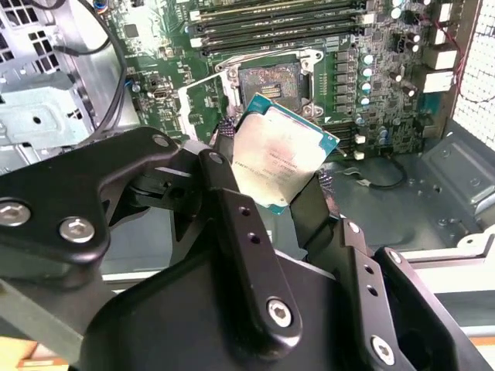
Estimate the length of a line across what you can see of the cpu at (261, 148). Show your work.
Physical size ≈ 4.2 cm
Opposite edges: (235, 133), (310, 177)
Size in pixels = √((310 - 235)² + (177 - 133)²) = 87 px
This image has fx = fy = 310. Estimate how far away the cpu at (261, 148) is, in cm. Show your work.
Distance = focal length · physical size / size in pixels = 310 · 4.2 / 87 = 15.0 cm
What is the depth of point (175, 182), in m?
0.10
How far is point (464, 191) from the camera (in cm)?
23.8
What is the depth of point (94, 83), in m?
0.32
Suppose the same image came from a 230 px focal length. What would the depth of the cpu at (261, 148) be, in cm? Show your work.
Distance = focal length · physical size / size in pixels = 230 · 4.2 / 87 = 11.1 cm
